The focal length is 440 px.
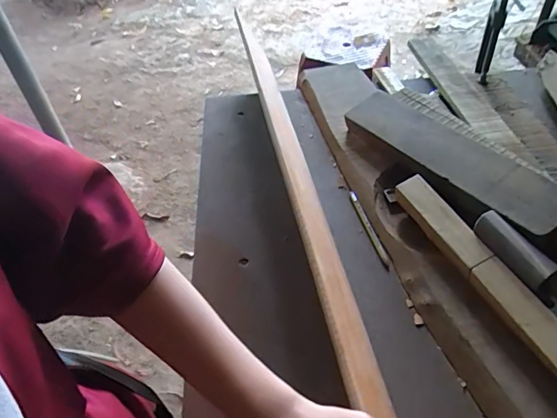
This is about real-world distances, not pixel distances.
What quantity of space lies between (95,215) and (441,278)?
1.303ft

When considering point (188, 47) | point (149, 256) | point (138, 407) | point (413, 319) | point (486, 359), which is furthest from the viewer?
point (188, 47)

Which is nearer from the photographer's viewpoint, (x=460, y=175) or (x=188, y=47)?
(x=460, y=175)

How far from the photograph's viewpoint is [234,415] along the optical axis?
0.321 meters

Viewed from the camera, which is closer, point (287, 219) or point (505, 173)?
point (505, 173)

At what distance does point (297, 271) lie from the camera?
0.577 metres

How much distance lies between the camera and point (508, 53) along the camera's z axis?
7.547ft

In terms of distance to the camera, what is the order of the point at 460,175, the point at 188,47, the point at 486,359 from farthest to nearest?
1. the point at 188,47
2. the point at 460,175
3. the point at 486,359

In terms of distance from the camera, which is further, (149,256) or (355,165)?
(355,165)

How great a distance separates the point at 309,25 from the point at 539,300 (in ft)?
8.303

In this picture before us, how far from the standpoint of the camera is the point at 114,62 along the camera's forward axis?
101.60 inches

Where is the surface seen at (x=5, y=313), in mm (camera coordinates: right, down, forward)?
(-144, 55, 244)

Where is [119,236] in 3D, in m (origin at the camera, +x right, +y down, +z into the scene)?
(-0.112, 0.020, 0.324)

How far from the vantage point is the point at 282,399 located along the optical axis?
0.322 metres

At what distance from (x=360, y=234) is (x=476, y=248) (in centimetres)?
16.1

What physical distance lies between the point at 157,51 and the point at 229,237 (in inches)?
88.47

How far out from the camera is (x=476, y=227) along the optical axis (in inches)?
20.79

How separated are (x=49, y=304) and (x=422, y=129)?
53.4 cm

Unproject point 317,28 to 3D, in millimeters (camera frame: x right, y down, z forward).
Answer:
(235, -1076, 2643)

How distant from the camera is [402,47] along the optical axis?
8.004 feet

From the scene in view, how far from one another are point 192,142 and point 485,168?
162.3 centimetres

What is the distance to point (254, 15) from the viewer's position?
2.744 metres

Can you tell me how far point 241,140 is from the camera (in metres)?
0.806
